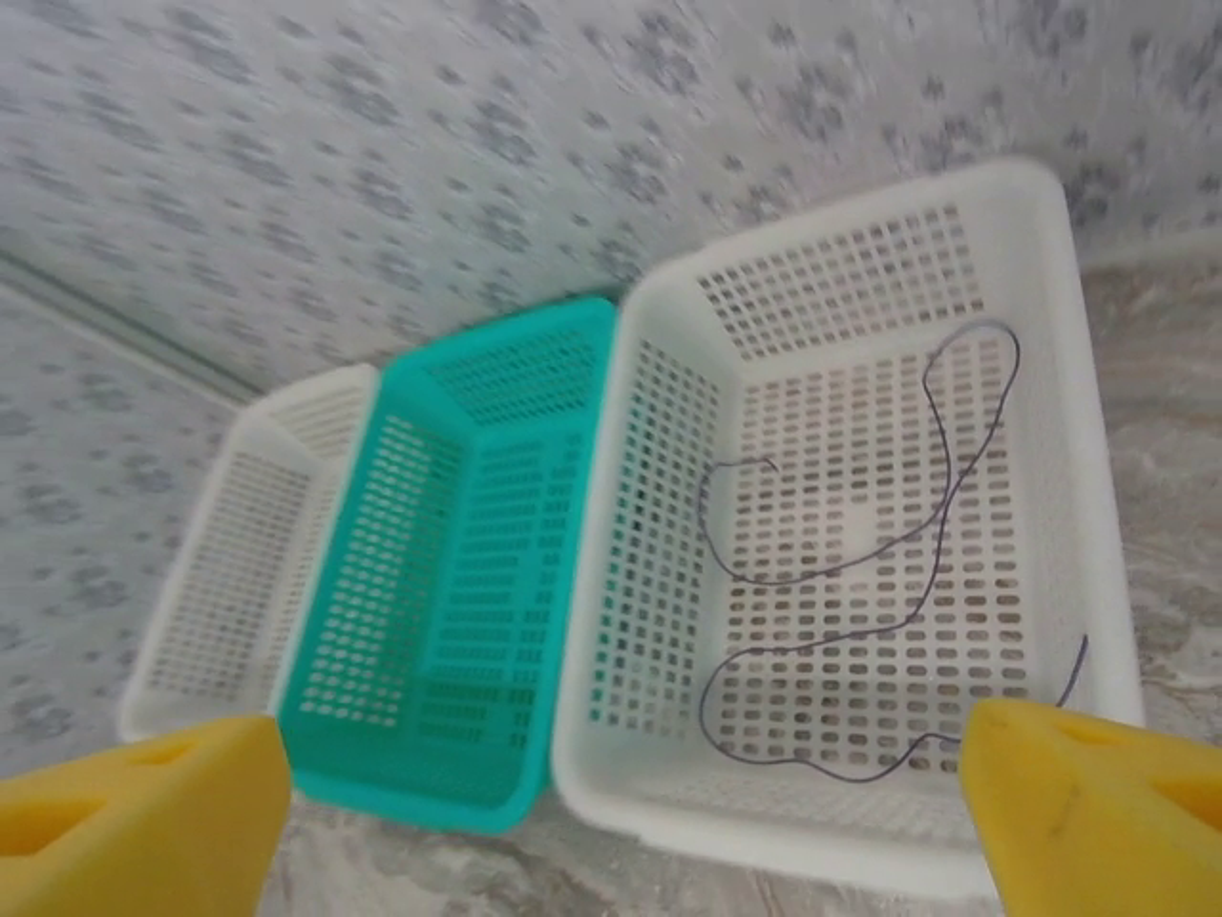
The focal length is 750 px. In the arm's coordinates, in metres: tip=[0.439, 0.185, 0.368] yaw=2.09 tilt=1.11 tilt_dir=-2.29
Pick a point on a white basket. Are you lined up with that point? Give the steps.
White basket: at (841, 854)
Spot straight below the gripper: (1043, 869)
Offset right in the image ~ -0.059 m
Offset up in the image ~ 0.004 m
Image right, in the arm's axes = (cos(yaw), sin(yaw)) = (cos(2.09), sin(2.09)) = (-0.496, 0.868)
Image up, in the arm's axes = (-sin(yaw), cos(yaw)) = (-0.868, -0.496)
Move = offset right * image right + offset up * image up = -0.059 * (-0.496, 0.868) + 0.004 * (-0.868, -0.496) = (0.026, -0.053) m
New position = tip + move = (0.439, 0.185) + (0.026, -0.053) = (0.465, 0.132) m
Length of the move = sqrt(0.026**2 + (-0.053)**2) = 0.059 m
Lined up (within 0.02 m)? 0.059 >= 0.02, so no
